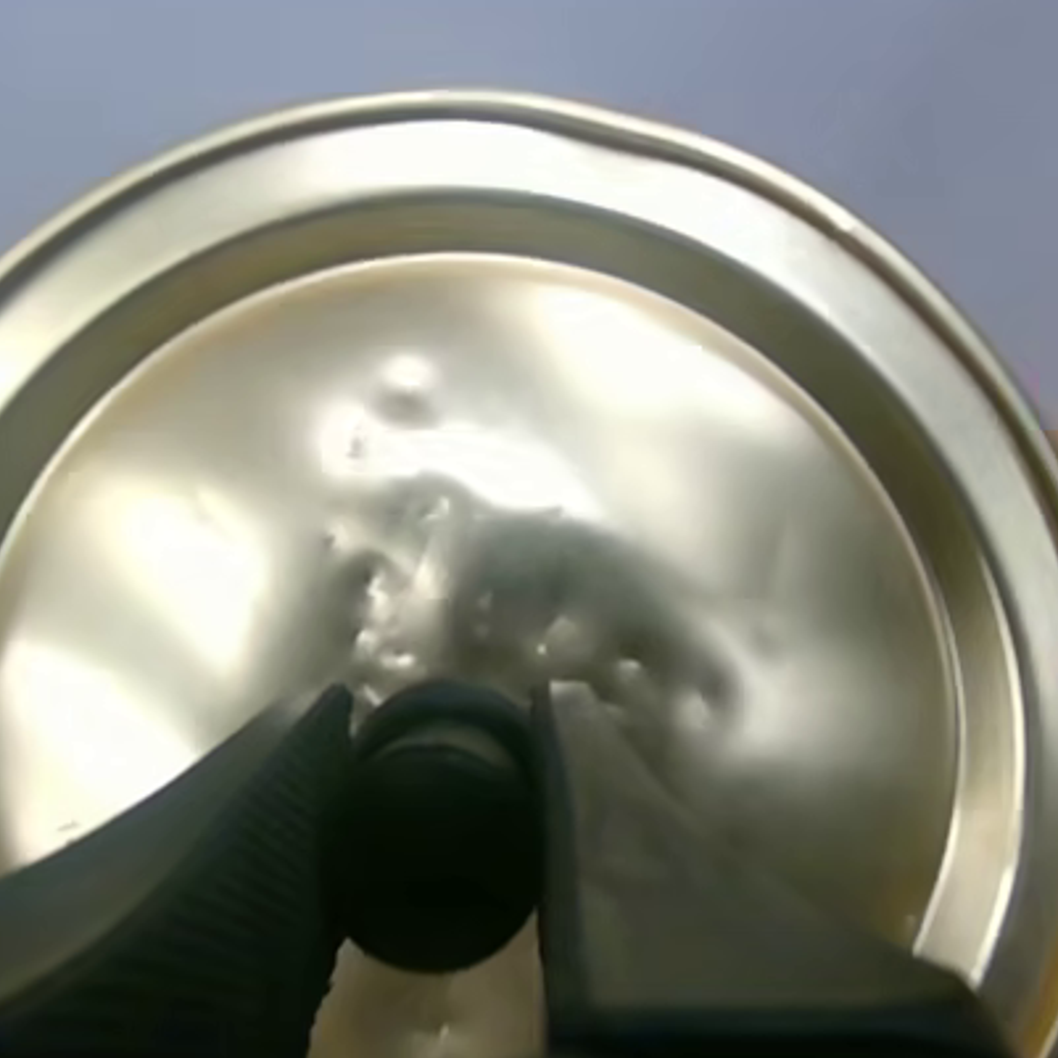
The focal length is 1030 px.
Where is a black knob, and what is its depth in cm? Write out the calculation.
Location: (447, 858)
Endpoints: (436, 684), (436, 972)
Size in pixels = 972 - 684 = 288 px
Real size ~ 3.2 cm
Depth = focal length * real size / size in pixels = 1030 * 3.2 / 288 = 11.4 cm
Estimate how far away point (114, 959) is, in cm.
6.4
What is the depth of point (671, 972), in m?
0.06
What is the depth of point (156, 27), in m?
0.24
